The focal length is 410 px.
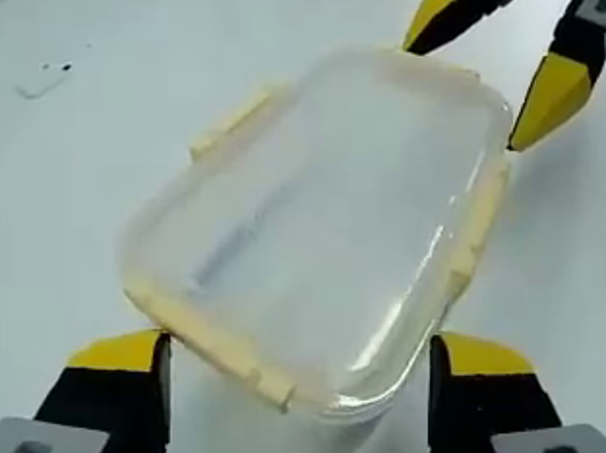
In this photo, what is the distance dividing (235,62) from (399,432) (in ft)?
1.025

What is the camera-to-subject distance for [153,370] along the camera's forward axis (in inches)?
3.61

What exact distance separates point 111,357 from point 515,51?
422mm

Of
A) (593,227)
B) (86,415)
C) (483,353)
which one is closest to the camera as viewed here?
(86,415)

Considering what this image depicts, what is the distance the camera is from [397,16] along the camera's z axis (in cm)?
39.7

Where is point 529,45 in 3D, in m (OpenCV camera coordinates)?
(0.245, -0.182, 0.358)

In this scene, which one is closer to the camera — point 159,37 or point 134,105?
point 134,105

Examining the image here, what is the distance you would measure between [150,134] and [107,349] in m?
0.219

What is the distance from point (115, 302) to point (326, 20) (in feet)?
1.132

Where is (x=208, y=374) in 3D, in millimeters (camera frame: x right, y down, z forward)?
(-42, 68, 174)

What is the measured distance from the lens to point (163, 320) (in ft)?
0.393

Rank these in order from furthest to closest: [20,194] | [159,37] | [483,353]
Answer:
1. [159,37]
2. [20,194]
3. [483,353]

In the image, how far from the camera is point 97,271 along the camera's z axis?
0.685 feet

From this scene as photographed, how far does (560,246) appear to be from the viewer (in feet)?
0.680

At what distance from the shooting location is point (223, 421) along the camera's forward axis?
0.161 meters

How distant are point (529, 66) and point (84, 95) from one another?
422 millimetres

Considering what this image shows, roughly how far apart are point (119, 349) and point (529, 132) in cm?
16.9

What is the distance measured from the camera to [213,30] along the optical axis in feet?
1.267

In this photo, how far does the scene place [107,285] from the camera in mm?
203

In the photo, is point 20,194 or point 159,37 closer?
point 20,194

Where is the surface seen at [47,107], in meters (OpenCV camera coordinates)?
(-0.236, -0.098, 0.313)

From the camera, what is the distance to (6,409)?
0.504ft
